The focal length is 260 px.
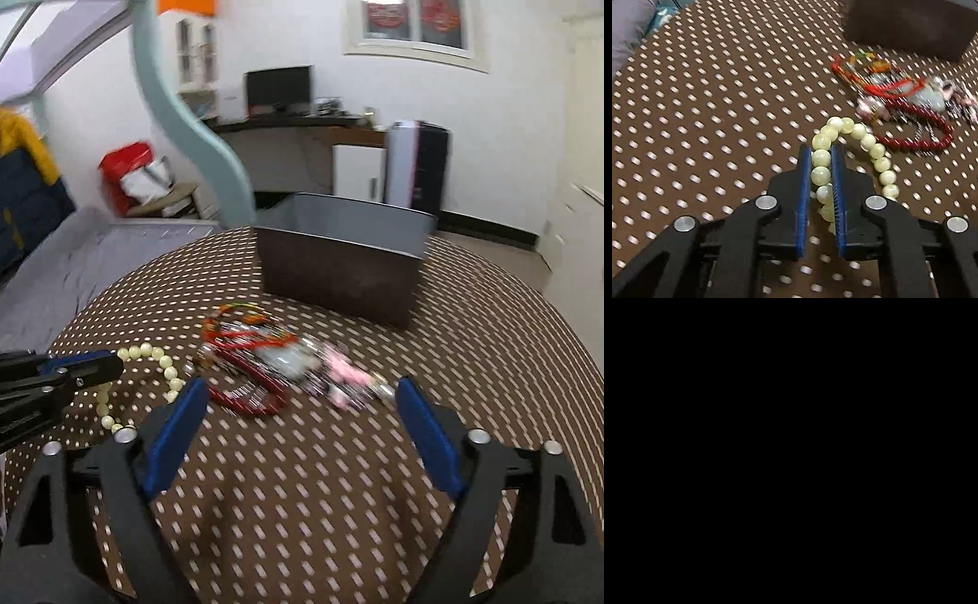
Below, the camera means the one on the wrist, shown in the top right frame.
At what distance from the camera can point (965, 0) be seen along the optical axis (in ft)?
0.710

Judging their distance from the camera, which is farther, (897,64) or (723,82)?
(897,64)

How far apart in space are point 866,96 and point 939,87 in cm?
7.3

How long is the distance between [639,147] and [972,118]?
0.250 meters

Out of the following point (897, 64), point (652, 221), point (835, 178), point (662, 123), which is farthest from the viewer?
point (897, 64)

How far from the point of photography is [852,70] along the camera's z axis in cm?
20.5

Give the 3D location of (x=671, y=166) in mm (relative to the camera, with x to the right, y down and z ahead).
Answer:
(-73, 14, 145)

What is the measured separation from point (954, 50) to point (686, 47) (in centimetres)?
26.0

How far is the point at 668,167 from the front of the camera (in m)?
0.143

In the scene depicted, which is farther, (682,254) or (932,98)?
(932,98)

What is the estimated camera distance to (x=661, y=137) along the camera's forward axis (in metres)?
0.151

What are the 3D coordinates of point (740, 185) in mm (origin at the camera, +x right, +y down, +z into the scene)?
(-30, 21, 146)

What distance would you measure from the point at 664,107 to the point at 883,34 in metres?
0.196

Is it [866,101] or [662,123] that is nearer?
[662,123]

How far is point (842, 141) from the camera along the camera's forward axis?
0.552 feet

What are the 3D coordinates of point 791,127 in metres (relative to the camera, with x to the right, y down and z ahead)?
(-0.002, -0.014, 0.169)

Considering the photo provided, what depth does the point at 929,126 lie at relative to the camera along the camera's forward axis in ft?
0.608

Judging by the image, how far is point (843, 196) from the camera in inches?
3.44

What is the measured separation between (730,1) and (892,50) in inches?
6.84

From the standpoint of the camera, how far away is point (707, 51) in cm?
19.4

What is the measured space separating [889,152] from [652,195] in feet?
0.489

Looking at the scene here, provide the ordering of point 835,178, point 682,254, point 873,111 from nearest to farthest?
point 682,254, point 835,178, point 873,111

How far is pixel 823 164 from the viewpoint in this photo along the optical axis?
13.0 centimetres
